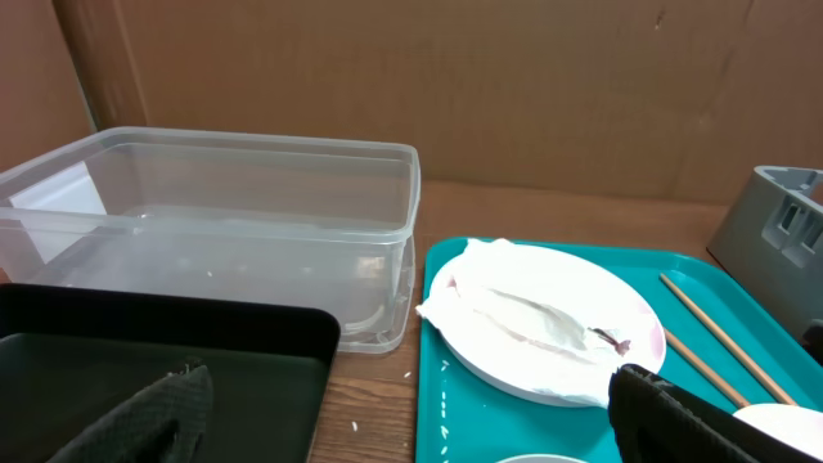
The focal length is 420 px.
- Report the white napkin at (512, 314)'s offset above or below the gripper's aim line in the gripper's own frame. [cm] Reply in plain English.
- For the arm to point straight at the white napkin at (512, 314), its up/down shift in the gripper frame is 14.1cm down.
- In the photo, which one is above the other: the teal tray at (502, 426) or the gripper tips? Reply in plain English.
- In the photo, the gripper tips are above the teal tray at (502, 426).
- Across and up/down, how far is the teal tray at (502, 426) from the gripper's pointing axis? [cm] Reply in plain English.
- The in-plane displacement from the gripper axis to the teal tray at (502, 426) amounts to 5.9cm to the right and 16.1cm down.
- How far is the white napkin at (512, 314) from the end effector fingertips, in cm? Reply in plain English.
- The gap between the jaw tips and the white napkin at (512, 314) is about 26.7cm.
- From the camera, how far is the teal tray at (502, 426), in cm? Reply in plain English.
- The teal tray at (502, 426) sits 27.2cm from the camera.
